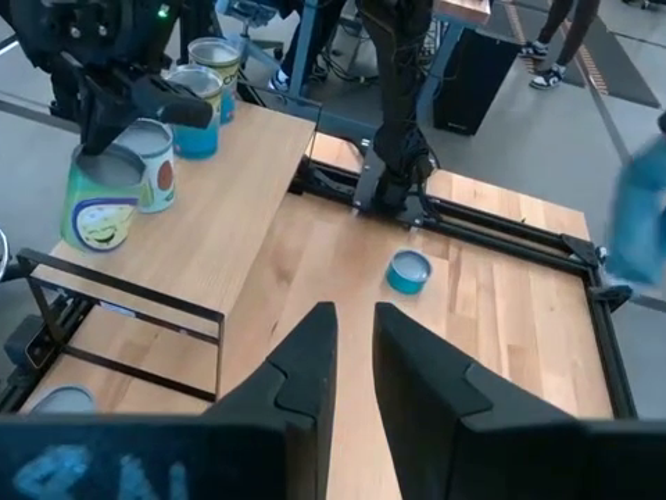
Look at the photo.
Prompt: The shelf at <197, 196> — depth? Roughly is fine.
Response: 54 cm

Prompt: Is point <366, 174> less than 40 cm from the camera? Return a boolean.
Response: False

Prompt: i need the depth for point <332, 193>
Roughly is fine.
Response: 80 cm

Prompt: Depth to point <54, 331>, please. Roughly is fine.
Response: 50 cm

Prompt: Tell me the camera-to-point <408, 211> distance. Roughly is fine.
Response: 80 cm

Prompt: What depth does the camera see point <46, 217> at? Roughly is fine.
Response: 158 cm

